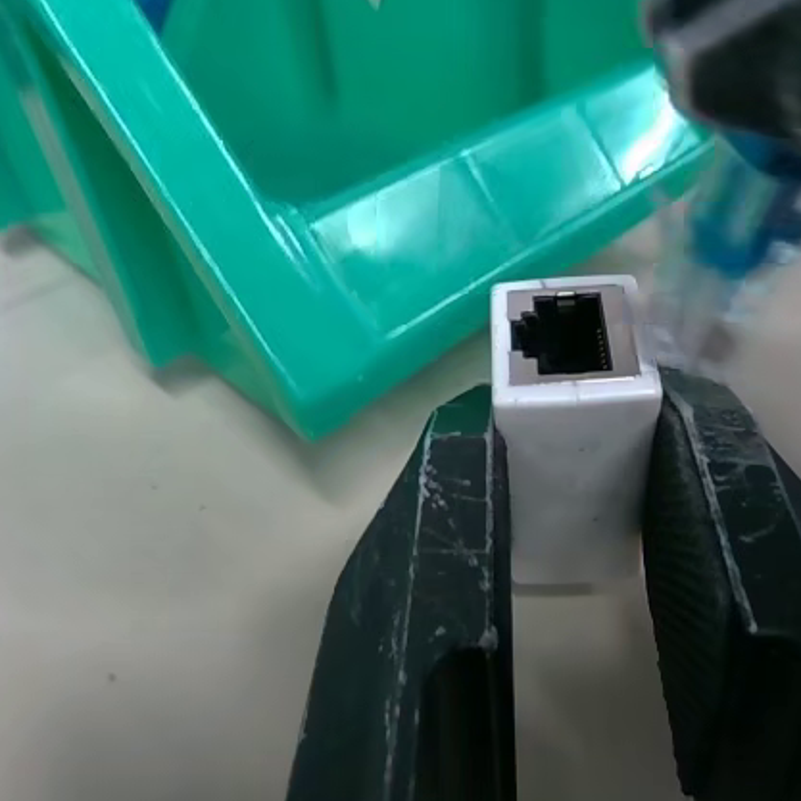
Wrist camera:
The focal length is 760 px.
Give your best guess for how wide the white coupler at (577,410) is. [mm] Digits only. 17
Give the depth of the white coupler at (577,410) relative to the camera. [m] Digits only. 0.081
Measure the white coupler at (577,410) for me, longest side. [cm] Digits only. 3.8
